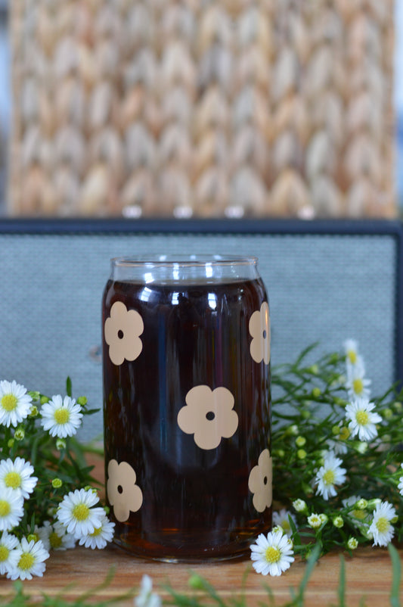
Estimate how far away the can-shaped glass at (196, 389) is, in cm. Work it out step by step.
Opposite edges: (184, 258), (188, 561)
True size ≈ 16.4 cm
Size in pixels = √((188 − 184)² + (561 − 258)²) = 303 px
Focal length ≈ 660 px
Depth = focal length × true size ÷ size in pixels = 660 × 16.4 ÷ 303 = 35.7 cm
